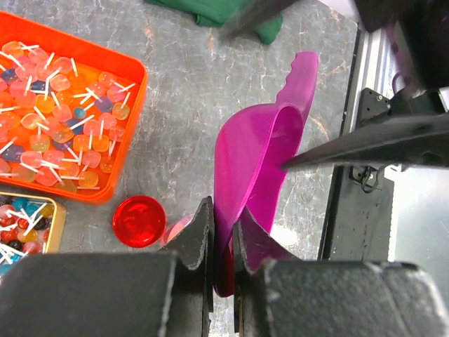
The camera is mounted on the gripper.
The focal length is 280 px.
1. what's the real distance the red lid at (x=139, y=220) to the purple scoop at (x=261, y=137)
Just about 10.4 inches.
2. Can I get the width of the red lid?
I'd estimate 2.5 inches.
